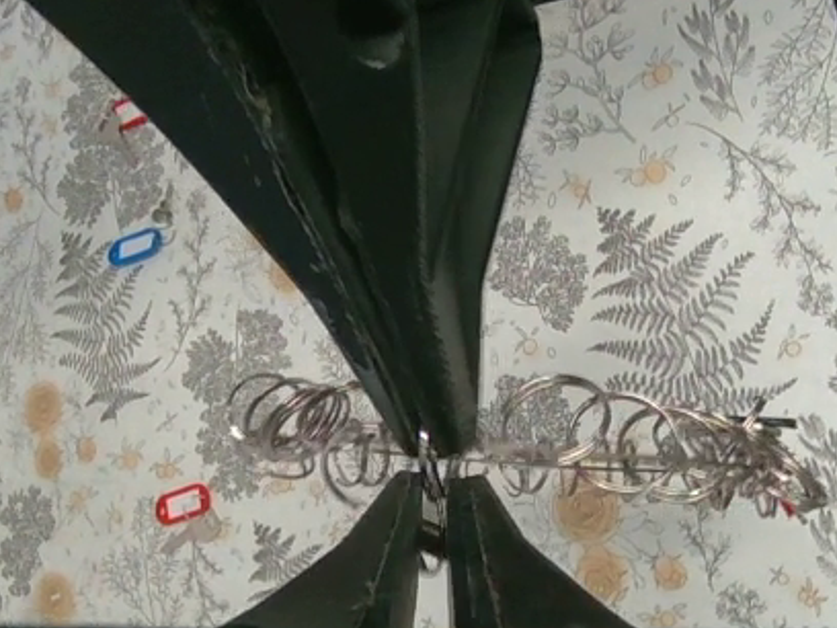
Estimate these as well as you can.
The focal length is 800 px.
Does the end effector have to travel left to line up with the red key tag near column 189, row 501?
yes
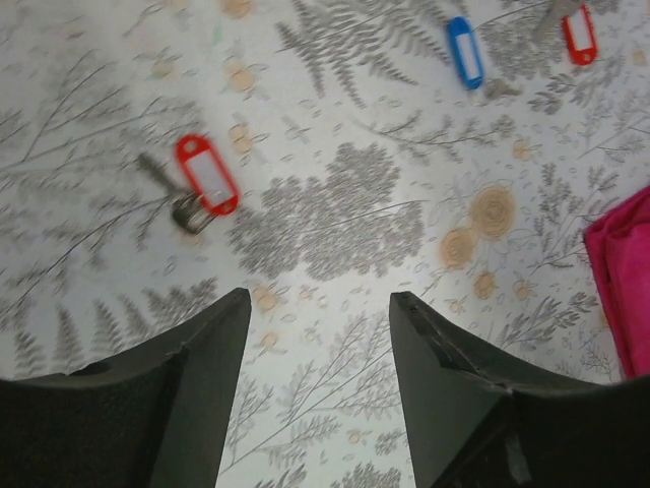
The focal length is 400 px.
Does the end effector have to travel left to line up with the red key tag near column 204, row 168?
yes
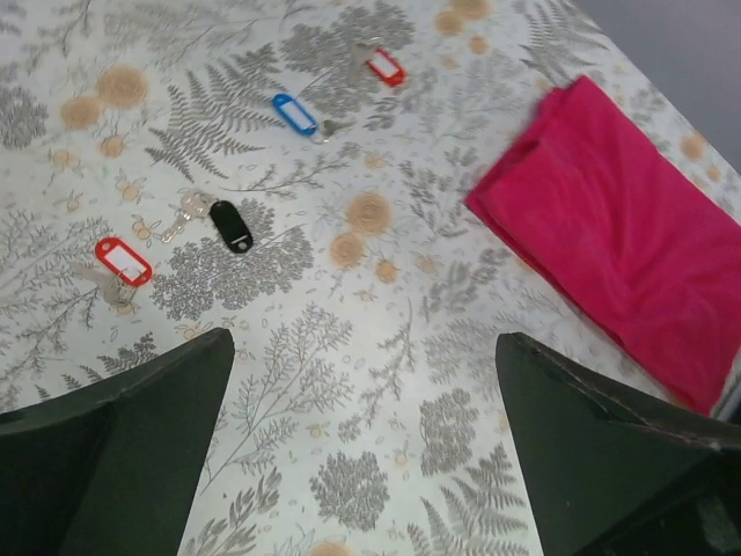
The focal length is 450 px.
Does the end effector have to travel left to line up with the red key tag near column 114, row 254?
yes
